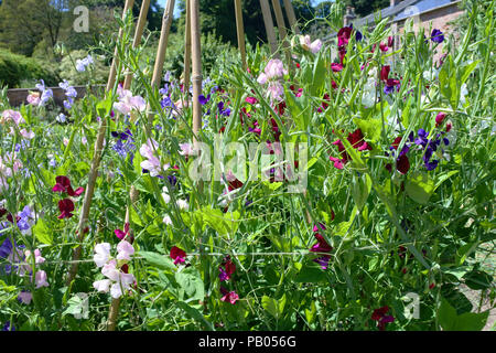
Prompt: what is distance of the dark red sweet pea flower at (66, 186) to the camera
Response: Somewhere near 1.40 meters.

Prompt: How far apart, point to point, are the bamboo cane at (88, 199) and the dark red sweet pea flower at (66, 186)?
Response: approx 0.08 meters

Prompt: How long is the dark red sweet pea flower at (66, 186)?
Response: 0.06 meters, roughly.

